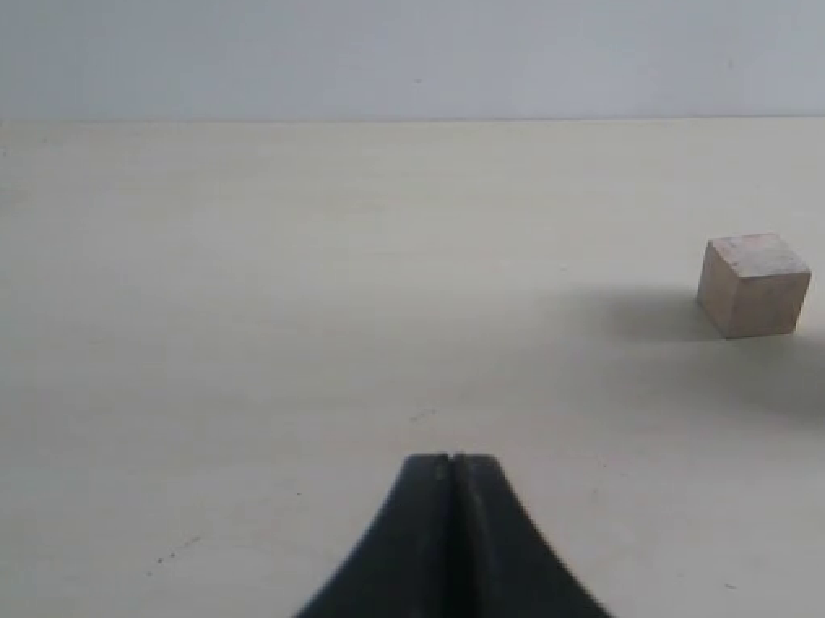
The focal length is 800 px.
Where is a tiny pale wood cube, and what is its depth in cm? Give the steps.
Location: (754, 281)
Edge pixels: (750, 236), (759, 335)
Size in the image = sqrt((759 - 750)^2 + (335 - 236)^2) = 99 px
Actual size: about 5.3 cm
Distance from the camera = focal length * actual size / size in the image = 800 * 5.3 / 99 = 42.8 cm
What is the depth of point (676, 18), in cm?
62.1
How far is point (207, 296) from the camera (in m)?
0.47
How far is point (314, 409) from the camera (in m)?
0.39
